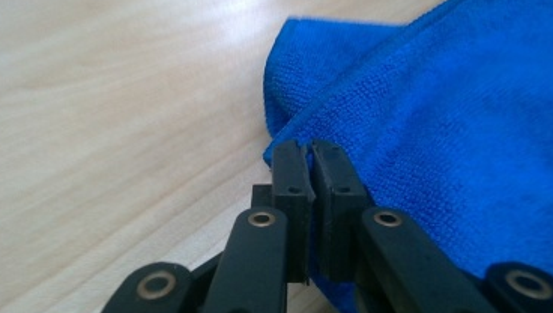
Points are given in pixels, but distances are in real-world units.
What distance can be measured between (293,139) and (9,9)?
0.221 meters

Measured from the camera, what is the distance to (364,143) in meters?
0.112

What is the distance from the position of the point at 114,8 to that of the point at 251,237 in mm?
207

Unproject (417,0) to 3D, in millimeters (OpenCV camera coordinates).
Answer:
(95, -106, 219)

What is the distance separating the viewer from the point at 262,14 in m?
0.207

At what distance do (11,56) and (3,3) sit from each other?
57 mm

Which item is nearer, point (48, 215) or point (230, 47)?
point (48, 215)

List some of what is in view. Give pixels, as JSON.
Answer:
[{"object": "cloth", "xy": [450, 119]}]

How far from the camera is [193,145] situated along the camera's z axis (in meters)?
0.153

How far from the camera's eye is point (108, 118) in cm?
16.1

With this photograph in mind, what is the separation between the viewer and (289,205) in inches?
3.04

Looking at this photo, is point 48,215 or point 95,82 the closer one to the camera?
point 48,215

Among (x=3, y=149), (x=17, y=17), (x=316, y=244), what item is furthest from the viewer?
(x=17, y=17)

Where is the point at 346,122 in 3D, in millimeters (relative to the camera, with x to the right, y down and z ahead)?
(24, -12, 113)

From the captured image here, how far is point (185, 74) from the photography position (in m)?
0.178

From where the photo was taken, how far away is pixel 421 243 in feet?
0.205

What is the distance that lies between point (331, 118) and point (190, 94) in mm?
89

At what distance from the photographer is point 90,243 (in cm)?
12.8
